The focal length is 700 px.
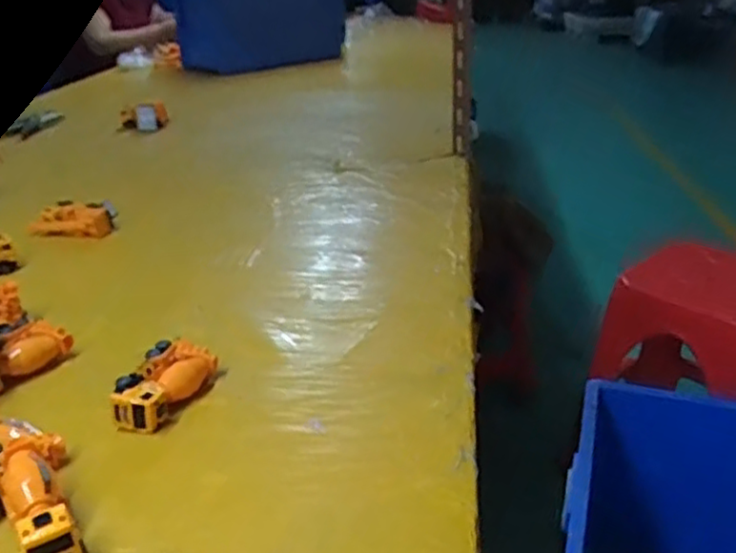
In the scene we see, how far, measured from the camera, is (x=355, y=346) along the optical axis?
0.709m

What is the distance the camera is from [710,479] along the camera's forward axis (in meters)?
0.887

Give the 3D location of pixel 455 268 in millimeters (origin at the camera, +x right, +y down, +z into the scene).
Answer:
(110, -10, 878)

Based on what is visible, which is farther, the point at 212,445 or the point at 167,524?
the point at 212,445

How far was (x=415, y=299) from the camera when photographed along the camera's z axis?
77.2 cm

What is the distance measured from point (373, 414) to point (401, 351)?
102 mm

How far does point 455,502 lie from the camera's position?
51.0 centimetres

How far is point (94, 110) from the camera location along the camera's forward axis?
5.793ft

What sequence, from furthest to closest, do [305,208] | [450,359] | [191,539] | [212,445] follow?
[305,208] > [450,359] > [212,445] > [191,539]

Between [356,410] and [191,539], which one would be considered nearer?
[191,539]

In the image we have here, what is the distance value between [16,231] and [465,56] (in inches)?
31.70

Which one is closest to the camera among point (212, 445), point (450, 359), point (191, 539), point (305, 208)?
point (191, 539)

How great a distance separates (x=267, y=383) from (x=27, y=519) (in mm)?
252

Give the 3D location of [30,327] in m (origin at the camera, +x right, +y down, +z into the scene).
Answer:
(-0.344, 0.052, 0.712)

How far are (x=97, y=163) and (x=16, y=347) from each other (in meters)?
0.859

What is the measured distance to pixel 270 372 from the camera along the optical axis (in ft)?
2.255

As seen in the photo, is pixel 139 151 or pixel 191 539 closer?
pixel 191 539

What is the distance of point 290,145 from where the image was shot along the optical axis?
5.063 ft

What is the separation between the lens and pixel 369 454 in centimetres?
56.4

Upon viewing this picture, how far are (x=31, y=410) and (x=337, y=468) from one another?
30.8 centimetres

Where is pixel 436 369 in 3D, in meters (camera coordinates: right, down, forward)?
(0.066, 0.090, 0.675)

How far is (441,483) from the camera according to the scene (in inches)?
20.82

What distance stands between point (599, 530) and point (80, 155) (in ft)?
4.017
